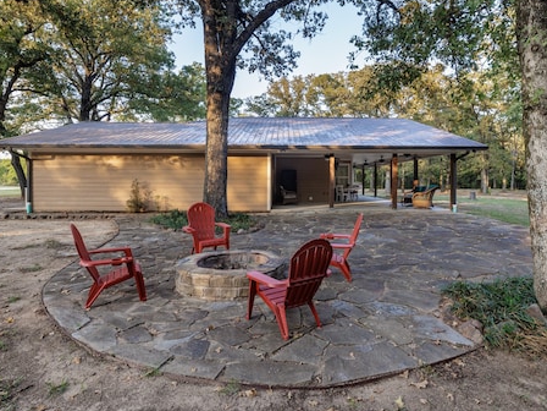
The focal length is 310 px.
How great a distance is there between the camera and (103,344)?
109 inches

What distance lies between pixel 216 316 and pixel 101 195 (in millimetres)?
10758

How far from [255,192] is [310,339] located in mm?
9507

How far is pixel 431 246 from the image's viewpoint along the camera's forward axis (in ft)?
19.7

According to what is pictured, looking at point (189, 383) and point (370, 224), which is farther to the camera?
point (370, 224)

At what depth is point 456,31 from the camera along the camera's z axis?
3.68 meters

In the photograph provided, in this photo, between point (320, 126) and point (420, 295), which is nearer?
point (420, 295)

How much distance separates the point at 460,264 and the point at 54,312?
17.3 ft

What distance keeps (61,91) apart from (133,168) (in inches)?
382

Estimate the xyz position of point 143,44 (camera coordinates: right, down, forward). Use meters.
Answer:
(-6.58, -8.27, 16.12)

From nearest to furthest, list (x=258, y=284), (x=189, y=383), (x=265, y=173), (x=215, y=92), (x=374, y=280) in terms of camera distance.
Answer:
(x=189, y=383), (x=258, y=284), (x=374, y=280), (x=215, y=92), (x=265, y=173)

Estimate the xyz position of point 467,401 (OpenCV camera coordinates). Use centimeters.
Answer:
(125, 125, 201)

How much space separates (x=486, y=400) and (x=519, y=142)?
2858 centimetres

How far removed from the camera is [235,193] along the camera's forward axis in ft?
39.6

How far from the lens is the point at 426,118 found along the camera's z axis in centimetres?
2428

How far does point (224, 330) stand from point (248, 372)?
0.67 m

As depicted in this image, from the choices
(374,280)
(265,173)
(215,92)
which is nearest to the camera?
(374,280)

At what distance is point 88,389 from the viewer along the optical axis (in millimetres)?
2269

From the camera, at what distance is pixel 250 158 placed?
11876 mm

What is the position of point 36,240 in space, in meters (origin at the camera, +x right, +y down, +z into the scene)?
(-5.13, 0.72, 7.32)

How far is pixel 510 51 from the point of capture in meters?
2.94

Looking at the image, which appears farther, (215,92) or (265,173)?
(265,173)

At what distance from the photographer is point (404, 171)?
96.9 ft
